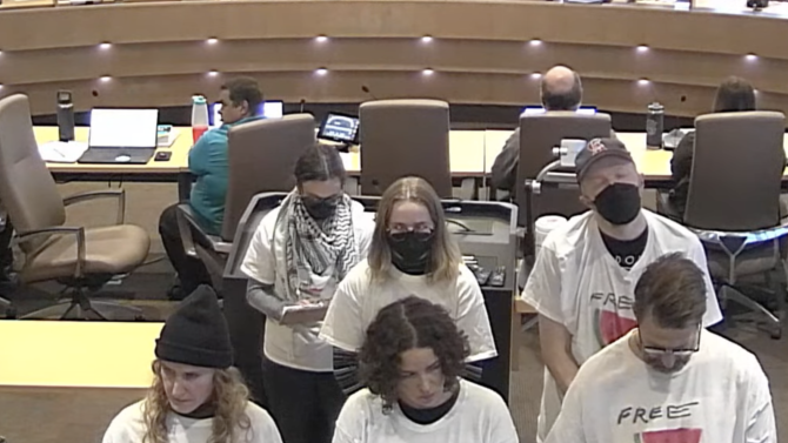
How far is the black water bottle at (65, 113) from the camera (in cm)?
661.7
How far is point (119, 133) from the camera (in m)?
6.551
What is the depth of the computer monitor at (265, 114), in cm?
645.3
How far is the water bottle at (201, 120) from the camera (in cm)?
671.5
